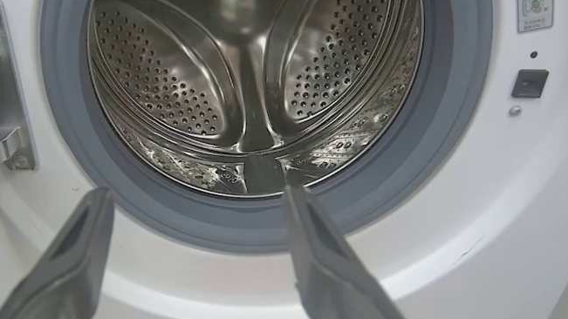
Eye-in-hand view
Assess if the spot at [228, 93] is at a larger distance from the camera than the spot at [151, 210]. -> Yes.
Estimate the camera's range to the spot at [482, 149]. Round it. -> Along the camera's viewing axis, the spot at [482, 149] is 39 cm out.
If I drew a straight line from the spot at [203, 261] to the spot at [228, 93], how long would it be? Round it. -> distance from the spot at [203, 261] to the spot at [228, 93] is roughly 38 cm
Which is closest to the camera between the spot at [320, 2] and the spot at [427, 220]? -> Of the two, the spot at [320, 2] and the spot at [427, 220], the one nearest the camera is the spot at [427, 220].
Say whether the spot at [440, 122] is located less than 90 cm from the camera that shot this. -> Yes.
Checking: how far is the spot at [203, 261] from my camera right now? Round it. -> Along the camera's viewing axis, the spot at [203, 261] is 41 cm out.
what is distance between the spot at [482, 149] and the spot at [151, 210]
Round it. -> From the spot at [482, 149] to the spot at [151, 210] it is 29 cm.
